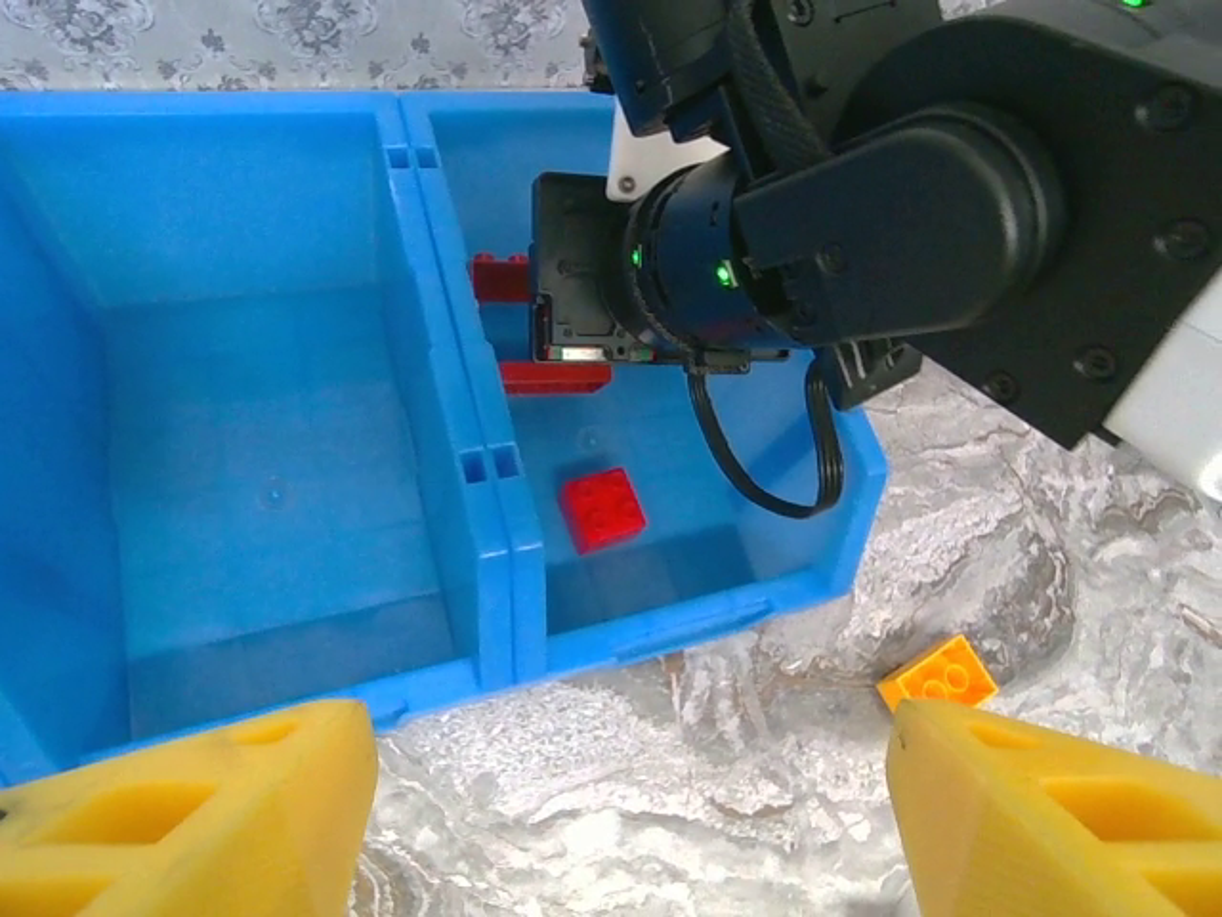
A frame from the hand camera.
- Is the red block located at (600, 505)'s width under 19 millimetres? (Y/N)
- N
